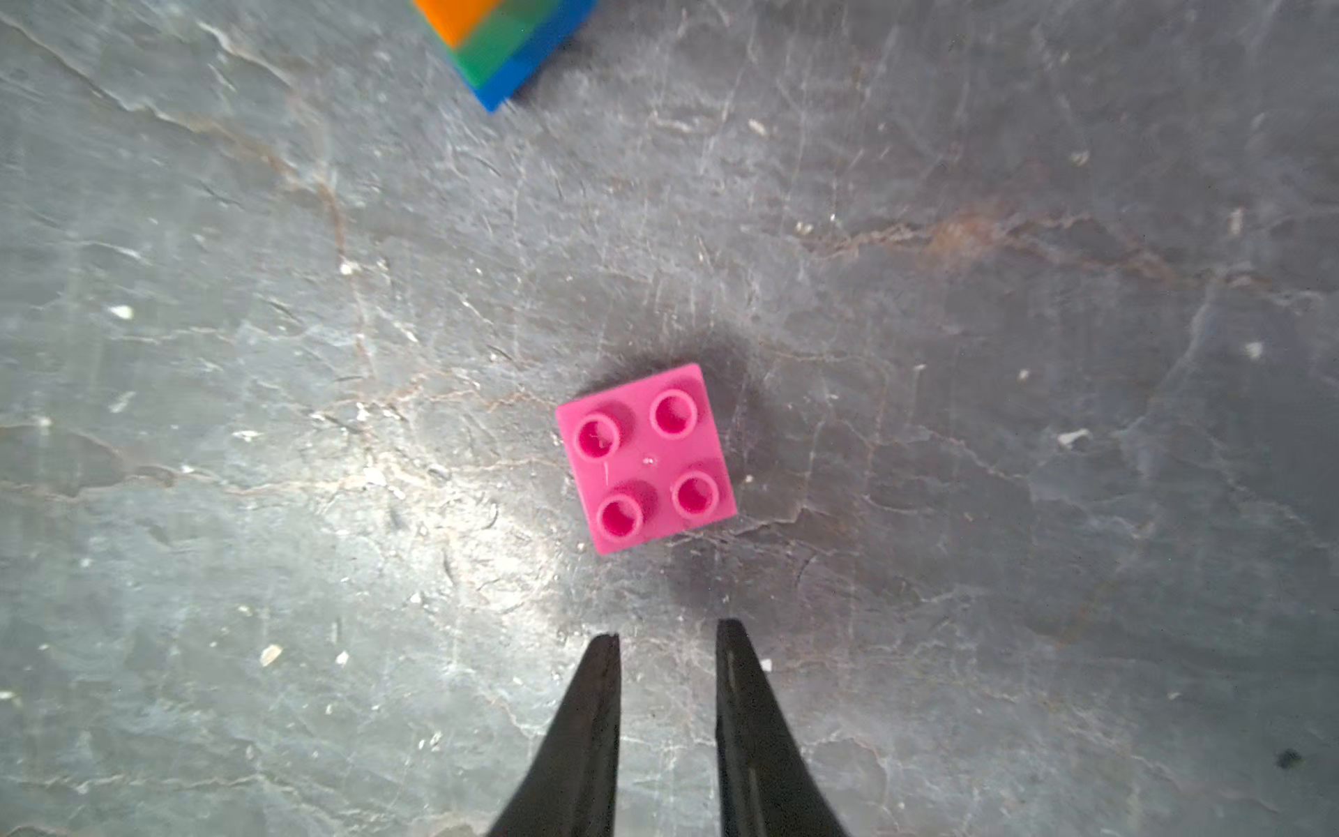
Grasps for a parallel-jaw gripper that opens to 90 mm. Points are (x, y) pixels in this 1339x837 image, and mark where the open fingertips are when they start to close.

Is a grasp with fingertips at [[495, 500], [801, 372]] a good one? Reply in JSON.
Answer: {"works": true}

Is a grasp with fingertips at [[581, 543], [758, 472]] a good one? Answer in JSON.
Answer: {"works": true}

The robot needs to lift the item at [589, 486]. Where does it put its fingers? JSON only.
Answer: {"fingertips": [[542, 481], [757, 413]]}

